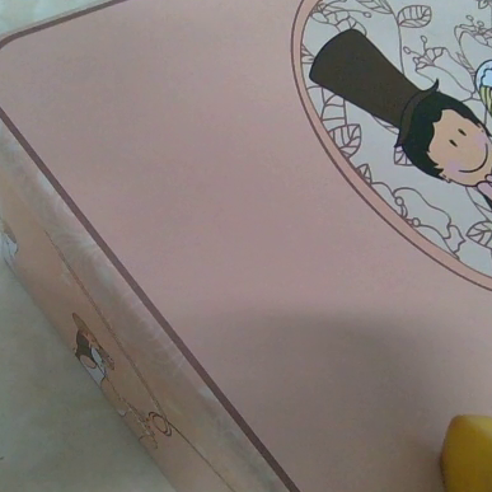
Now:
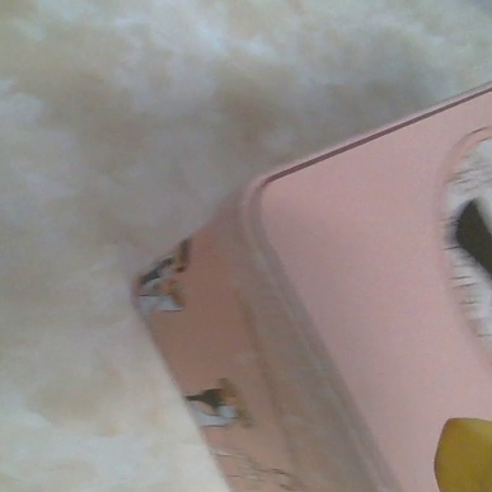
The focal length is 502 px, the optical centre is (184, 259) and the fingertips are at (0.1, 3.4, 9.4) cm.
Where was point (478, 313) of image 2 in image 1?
[363, 158]
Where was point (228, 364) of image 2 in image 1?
[65, 291]
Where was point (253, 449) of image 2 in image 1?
[128, 395]
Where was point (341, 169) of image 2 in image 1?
[124, 19]
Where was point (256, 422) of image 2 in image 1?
[112, 358]
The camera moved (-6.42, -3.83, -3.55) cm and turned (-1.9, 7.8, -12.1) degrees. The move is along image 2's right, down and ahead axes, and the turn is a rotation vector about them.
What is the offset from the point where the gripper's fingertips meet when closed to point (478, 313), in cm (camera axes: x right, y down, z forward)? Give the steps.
In image 1: (363, 158)
Lens distortion: small
Without the rotation = (363, 158) rotated by (1.9, -7.8, 12.1) degrees = (308, 177)
Shift in x = 308 − 478 = -170 px
Pixels from centre = 308 − 184 = 124 px
Depth = (focal length × move right − pixels from centre × move ahead) / shift = (502 × (-6.42) − 124 × (-3.55)) / (-170) = (-3222.84 − (-440.2)) / (-170) = -2782.64 / (-170) = 16.4 cm
Right of the camera = (x − centre x) × depth / focal length = (478 − 184) × 16.4 / 502 = 9.6 cm
Down from the camera = (y − centre y) × depth / focal length = (313 − 259) × 16.4 / 502 = 1.8 cm
From the fingertips = (right, down, depth) − fingertips = (9.6, 1.8, 16.4) − (0.1, 3.4, 9.4) = (9.5, -1.6, 7.0) cm
Between the fingers? no
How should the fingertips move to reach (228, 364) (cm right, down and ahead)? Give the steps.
In image 1: (65, 291)
Lens distortion: small
Without the rotation = (65, 291) rotated by (1.9, -7.8, 12.1) degrees = (-12, 241)
Shift in x = -12 − 228 = -240 px
Pixels from centre = -12 − 184 = -196 px
Depth = (focal length × move right − pixels from centre × move ahead) / shift = (502 × (-6.42) − (-196) × (-3.55)) / (-240) = (-3222.84 − 695.8) / (-240) = -3918.64 / (-240) = 16.3 cm
Right of the camera = (x − centre x) × depth / focal length = (228 − 184) × 16.3 / 502 = 1.4 cm
Down from the camera = (y − centre y) × depth / focal length = (364 − 259) × 16.3 / 502 = 3.4 cm
From the fingertips = (right, down, depth) − fingertips = (1.4, 3.4, 16.3) − (0.1, 3.4, 9.4) = (1.3, 0.0, 6.9) cm
Between the fingers? no
